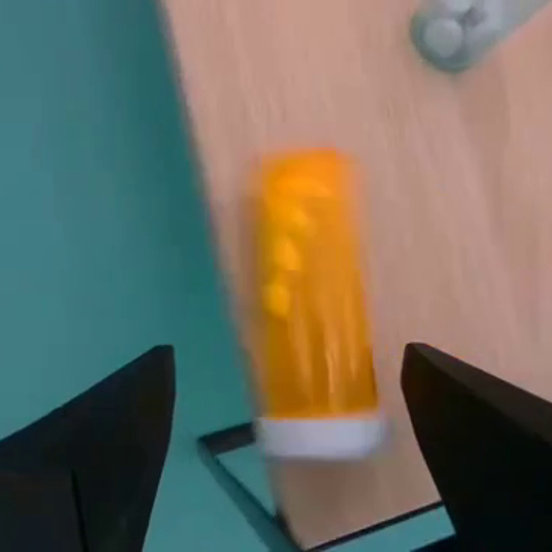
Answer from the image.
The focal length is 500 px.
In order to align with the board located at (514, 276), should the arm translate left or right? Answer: To bring the tool in line with the board located at (514, 276), nudge it right.
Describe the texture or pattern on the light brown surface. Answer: Faint wood grain
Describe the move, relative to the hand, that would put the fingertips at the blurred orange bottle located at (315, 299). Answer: The three-part move needed to put the fingertips on the blurred orange bottle located at (315, 299) is 0.2 inches to the right, 0.5 inches up and 0.1 inches forward.
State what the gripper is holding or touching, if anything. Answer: The gripper does not appear to be holding anything; its jaws are open.
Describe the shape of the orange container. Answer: An elongated cylinder
